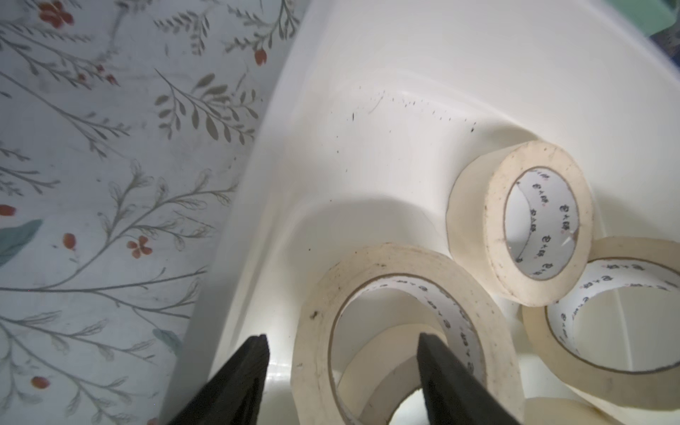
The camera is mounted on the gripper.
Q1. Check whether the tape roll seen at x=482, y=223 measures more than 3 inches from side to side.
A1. yes

